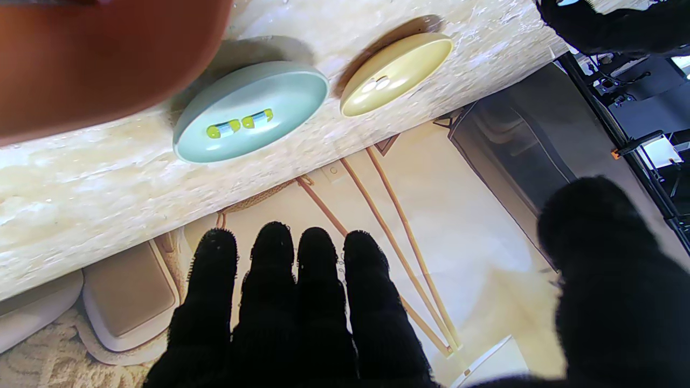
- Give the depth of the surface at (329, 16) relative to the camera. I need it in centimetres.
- About 15.3 centimetres.
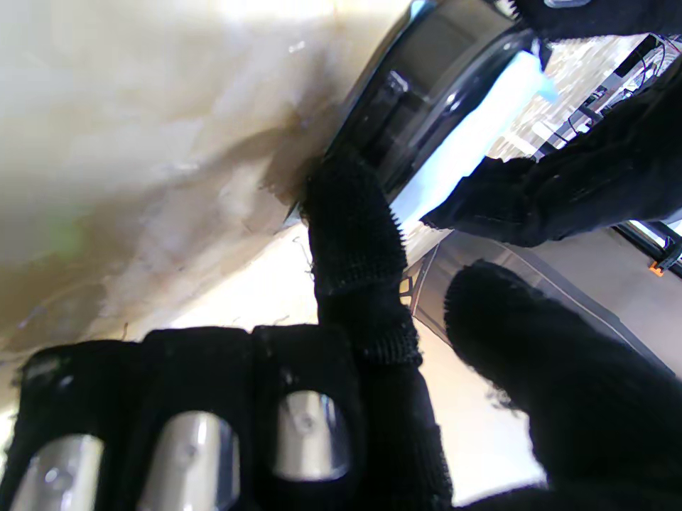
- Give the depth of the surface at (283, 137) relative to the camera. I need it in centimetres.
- About 8.5 centimetres.
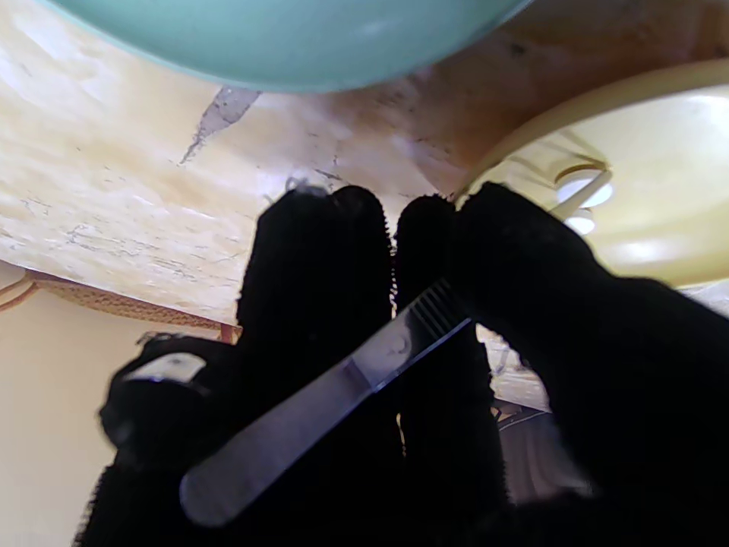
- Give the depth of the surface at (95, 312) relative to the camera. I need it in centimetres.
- About 31.8 centimetres.
